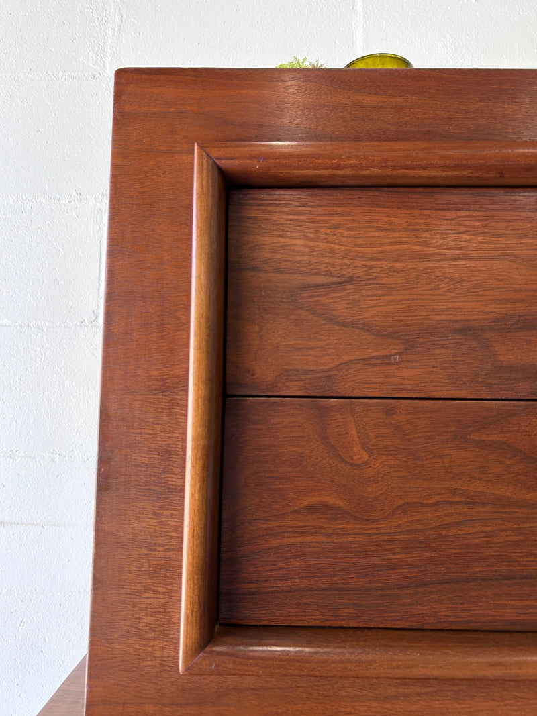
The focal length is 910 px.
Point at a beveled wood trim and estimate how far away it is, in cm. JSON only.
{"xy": [204, 413], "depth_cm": 67.7}
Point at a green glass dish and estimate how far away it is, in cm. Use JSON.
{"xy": [380, 61], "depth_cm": 85.3}
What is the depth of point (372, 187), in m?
0.72
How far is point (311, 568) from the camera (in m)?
0.68
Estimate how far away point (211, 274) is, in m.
0.69
